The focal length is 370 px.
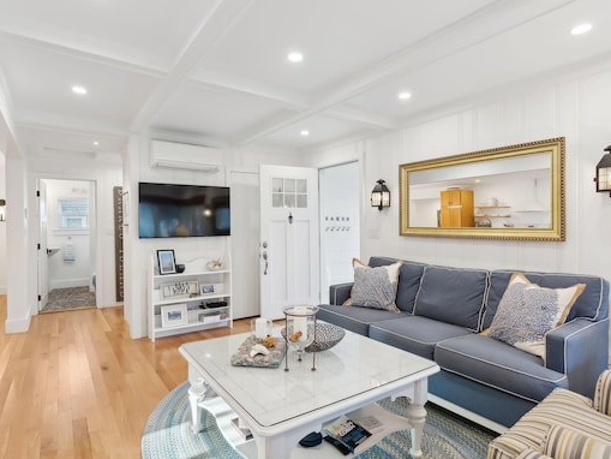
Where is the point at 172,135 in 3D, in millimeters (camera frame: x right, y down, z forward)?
(-1593, -1128, 4366)

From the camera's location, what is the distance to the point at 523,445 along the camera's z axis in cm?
136

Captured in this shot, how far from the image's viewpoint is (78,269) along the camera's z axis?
778cm

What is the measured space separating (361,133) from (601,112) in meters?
2.30

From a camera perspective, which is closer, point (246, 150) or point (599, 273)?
point (599, 273)

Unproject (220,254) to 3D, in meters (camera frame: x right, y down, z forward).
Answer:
(-1.10, 0.32, 4.76)

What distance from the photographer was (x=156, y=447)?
211 centimetres

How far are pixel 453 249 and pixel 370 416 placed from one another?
6.52 feet

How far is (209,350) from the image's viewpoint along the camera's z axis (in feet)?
7.48

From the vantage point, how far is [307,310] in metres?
2.12

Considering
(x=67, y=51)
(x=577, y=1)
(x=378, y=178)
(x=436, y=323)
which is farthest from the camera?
(x=378, y=178)

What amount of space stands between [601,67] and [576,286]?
1494 millimetres

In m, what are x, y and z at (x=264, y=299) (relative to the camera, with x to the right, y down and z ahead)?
(-0.52, 0.88, 4.65)

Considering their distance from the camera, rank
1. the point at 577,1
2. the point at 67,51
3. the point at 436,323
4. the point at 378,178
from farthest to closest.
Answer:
the point at 378,178, the point at 436,323, the point at 67,51, the point at 577,1

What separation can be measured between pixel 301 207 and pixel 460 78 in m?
2.62

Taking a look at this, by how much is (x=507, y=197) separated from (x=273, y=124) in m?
2.36

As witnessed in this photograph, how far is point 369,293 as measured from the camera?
3504 mm

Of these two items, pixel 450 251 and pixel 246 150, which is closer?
pixel 450 251

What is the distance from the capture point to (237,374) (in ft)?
6.27

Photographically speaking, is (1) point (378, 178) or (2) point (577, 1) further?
(1) point (378, 178)

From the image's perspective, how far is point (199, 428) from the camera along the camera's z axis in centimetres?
226

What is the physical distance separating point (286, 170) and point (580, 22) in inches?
129

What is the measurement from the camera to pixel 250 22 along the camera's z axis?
2.05 metres
